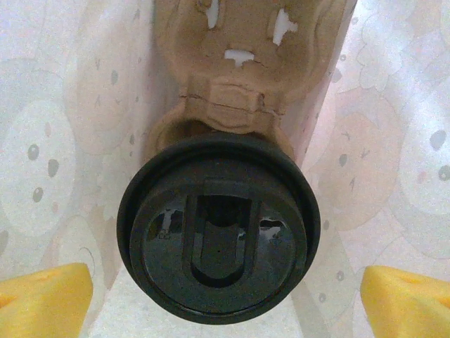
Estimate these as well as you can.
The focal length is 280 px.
> Teleop check: in the wrist view, should I jog up or down to line up with the lid located at (219, 222), and how far?
Up by 1.1 cm.
> How far past the fingertips, in the pointing direction, is the lid located at (219, 222)?
1.6 cm.
> What is the lateral distance, with direction, from the gripper tips to the lid located at (219, 222)?
Left by 0.3 cm.
